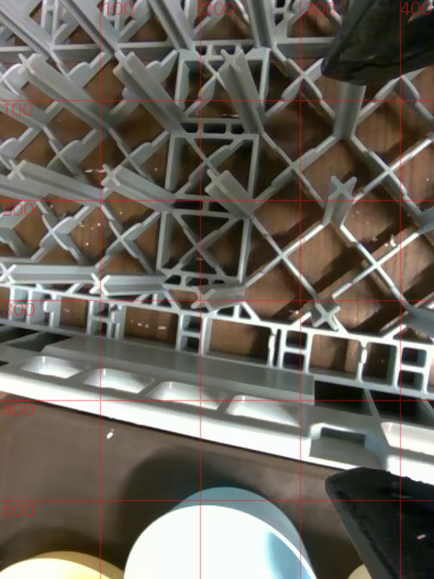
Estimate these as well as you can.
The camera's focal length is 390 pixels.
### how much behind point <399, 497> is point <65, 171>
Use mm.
189

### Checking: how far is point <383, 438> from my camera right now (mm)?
167

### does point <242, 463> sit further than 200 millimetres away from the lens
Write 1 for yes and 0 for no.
1

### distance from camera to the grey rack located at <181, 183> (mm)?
264

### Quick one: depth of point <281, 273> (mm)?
258

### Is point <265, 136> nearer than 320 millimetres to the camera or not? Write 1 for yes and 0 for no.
1

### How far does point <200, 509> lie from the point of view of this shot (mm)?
230

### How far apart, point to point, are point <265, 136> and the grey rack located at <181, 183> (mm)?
63

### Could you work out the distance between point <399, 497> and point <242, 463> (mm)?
195

